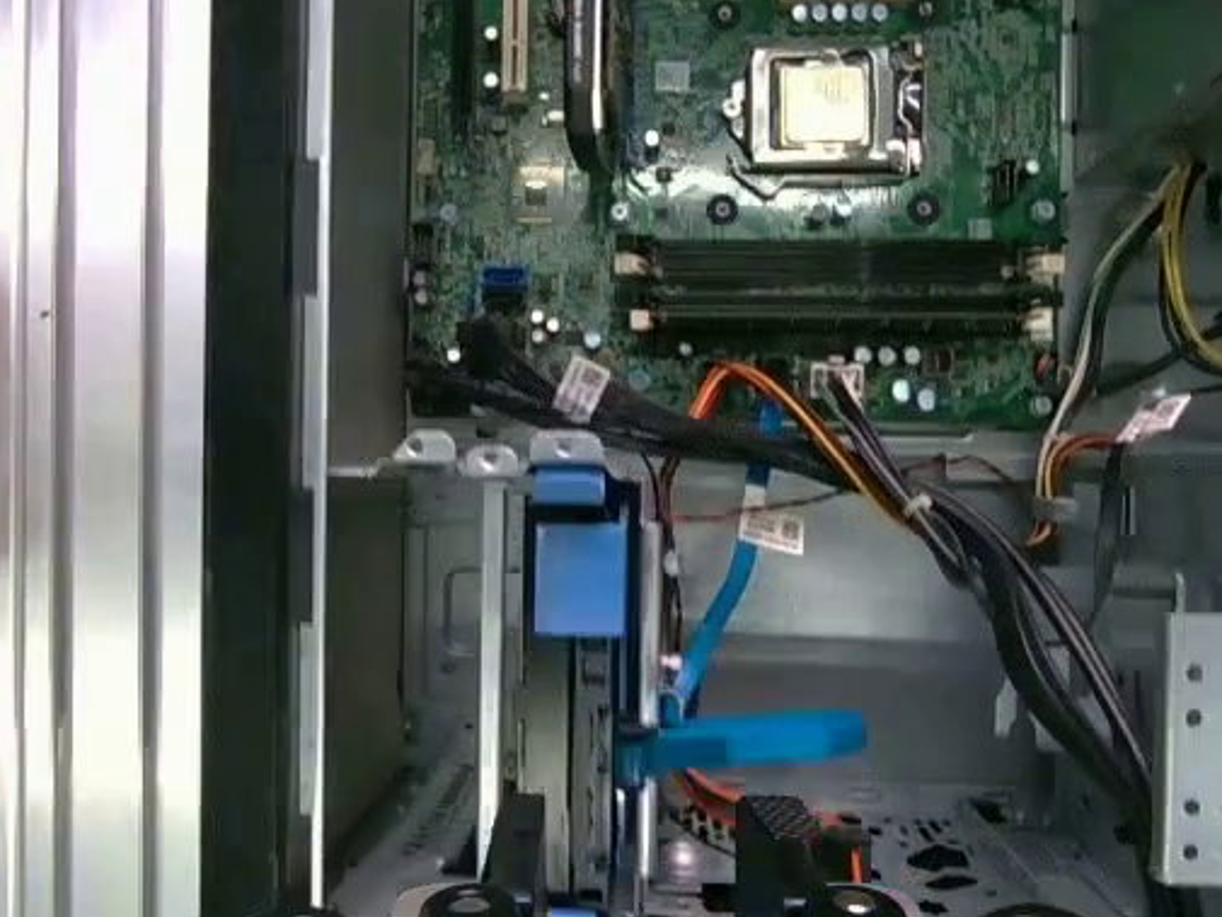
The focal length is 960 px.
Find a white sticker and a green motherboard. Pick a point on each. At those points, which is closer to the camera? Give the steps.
White sticker: at (581, 385), depth: about 29.8 cm
Green motherboard: at (739, 117), depth: about 36.3 cm
Depths: 29.8 < 36.3
Closer: white sticker
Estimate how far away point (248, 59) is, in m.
0.218
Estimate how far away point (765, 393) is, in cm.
32.9
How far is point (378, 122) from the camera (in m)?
0.335
